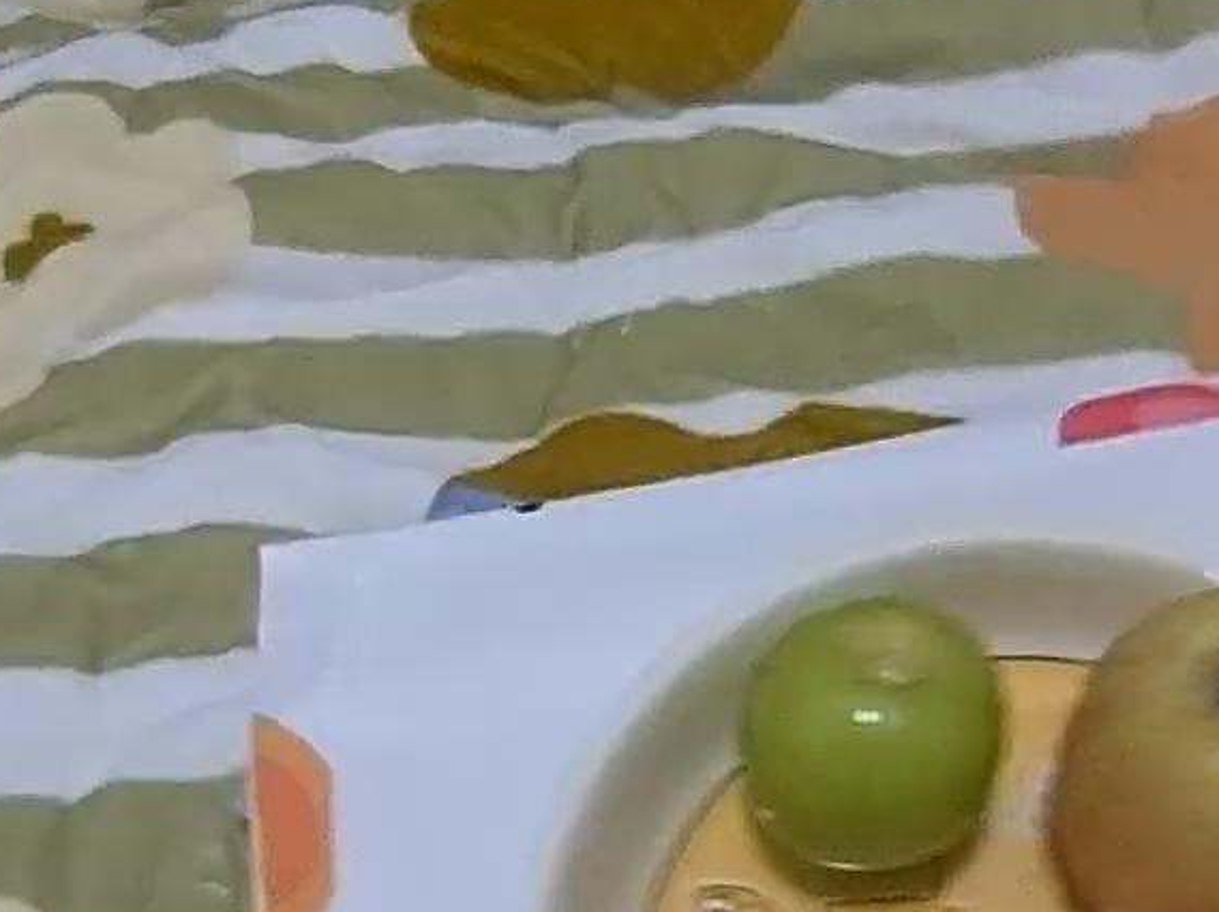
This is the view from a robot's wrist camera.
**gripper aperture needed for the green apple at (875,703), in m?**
The physical width of the green apple at (875,703) comes out to 0.05 m.

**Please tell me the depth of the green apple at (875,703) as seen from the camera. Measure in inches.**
The green apple at (875,703) has a depth from the camera of 9 in.

